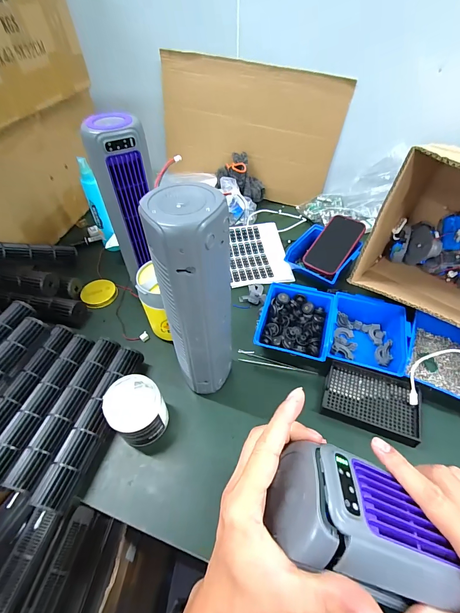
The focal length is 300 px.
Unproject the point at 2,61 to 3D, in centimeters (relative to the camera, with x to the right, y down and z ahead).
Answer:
(-39.8, -42.9, 51.8)

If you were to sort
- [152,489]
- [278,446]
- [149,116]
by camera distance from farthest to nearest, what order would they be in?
[149,116], [152,489], [278,446]

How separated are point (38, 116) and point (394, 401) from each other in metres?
0.88

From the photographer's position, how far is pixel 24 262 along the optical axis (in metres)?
0.60

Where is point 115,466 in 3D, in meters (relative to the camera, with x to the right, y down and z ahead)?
(-0.159, 0.223, 0.411)

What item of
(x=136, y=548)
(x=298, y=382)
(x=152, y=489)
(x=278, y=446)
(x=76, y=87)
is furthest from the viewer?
(x=76, y=87)

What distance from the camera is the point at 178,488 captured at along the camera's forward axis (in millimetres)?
407

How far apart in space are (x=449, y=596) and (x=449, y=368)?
368mm

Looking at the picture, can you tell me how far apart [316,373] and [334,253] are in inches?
17.34

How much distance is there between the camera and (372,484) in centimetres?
22.4

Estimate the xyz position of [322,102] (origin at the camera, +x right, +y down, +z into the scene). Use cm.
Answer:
(20.5, -45.3, 65.8)

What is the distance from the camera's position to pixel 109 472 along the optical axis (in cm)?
40.8

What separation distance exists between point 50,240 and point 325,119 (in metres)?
0.72

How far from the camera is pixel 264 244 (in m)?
0.71

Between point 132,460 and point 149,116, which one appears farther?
point 149,116

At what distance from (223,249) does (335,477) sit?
215 mm

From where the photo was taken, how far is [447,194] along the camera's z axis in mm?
612

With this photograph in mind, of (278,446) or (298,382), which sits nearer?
(278,446)

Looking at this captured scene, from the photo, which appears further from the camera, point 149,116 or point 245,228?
point 149,116

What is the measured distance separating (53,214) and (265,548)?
802mm

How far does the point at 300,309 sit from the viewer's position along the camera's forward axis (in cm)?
54.5

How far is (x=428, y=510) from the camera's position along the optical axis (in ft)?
0.71

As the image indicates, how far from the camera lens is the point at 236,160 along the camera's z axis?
0.78 meters
